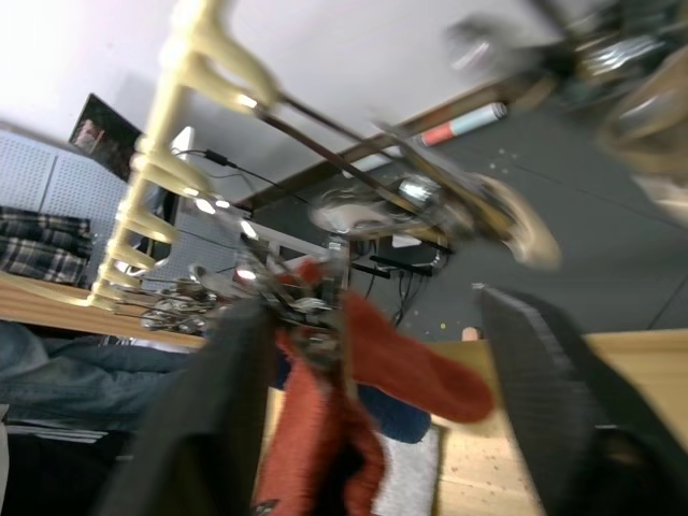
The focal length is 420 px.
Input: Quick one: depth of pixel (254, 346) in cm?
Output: 8.1
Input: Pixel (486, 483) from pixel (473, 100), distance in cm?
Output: 104.0
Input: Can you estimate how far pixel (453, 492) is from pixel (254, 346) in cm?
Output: 27.6
